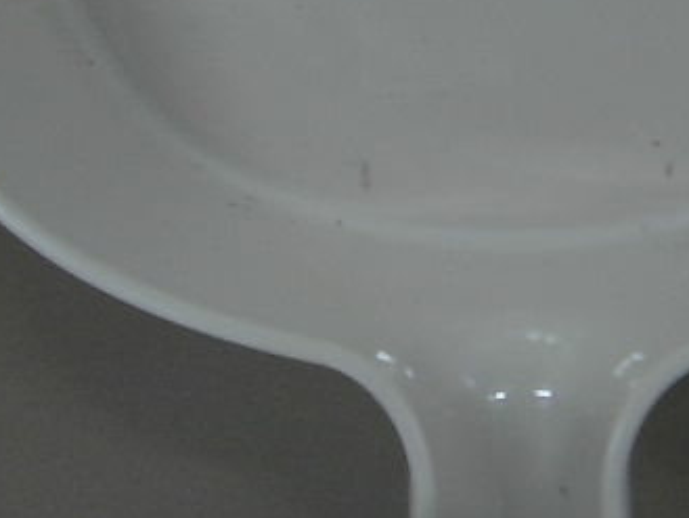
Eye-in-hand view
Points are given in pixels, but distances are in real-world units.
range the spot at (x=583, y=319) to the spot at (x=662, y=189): 4 cm
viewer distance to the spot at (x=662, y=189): 18 cm
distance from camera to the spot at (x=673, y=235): 18 cm
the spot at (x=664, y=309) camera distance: 16 cm
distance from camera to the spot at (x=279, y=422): 26 cm
